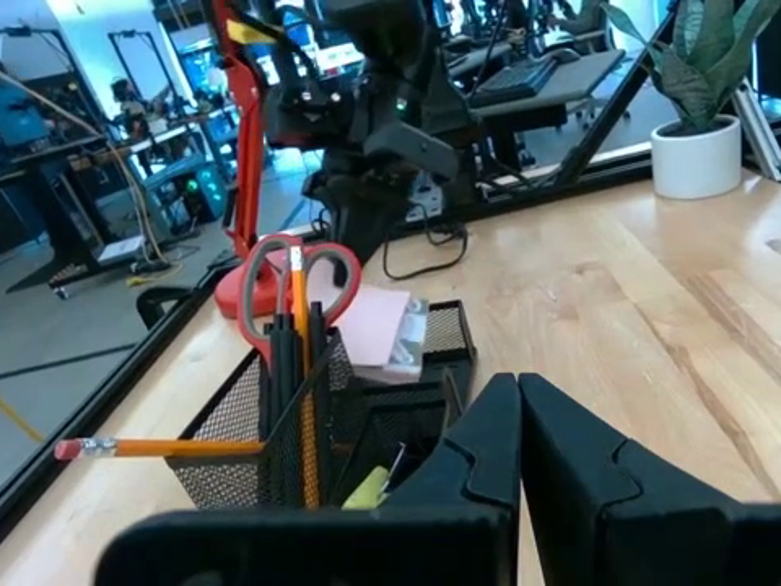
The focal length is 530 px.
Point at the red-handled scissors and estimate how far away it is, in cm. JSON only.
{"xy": [316, 253], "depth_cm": 31.2}
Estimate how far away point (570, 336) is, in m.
0.425
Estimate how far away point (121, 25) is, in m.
3.971
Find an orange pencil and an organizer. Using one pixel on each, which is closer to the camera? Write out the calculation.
Orange pencil: pixel (88, 446), depth ≈ 20.6 cm
Organizer: pixel (378, 415), depth ≈ 33.5 cm
Comparison: 20.6 < 33.5
Closer: orange pencil
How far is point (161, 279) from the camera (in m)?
3.402
